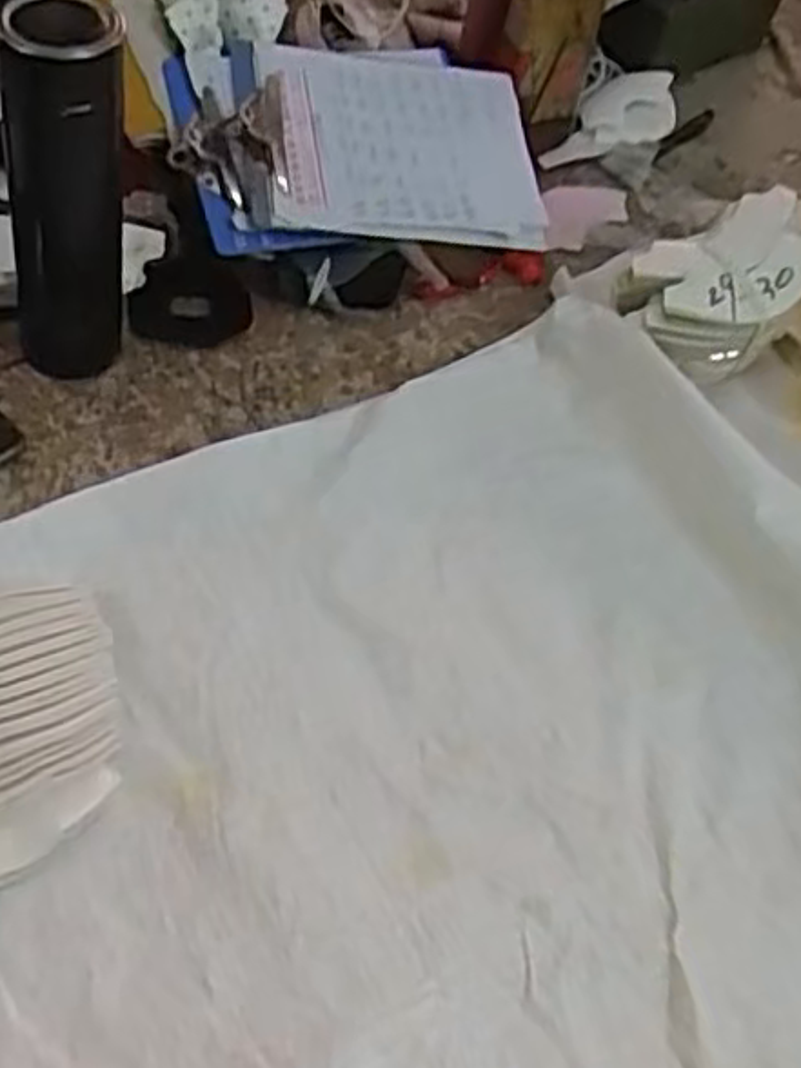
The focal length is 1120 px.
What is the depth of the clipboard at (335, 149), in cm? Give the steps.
Edges: (175, 120), (528, 150)
Real size ≈ 24.8 cm
Apparent size = √((528 − 175)² + (150 − 120)²) = 354 px
Depth = focal length × real size ÷ apparent size = 1120 × 24.8 ÷ 354 = 78.5 cm
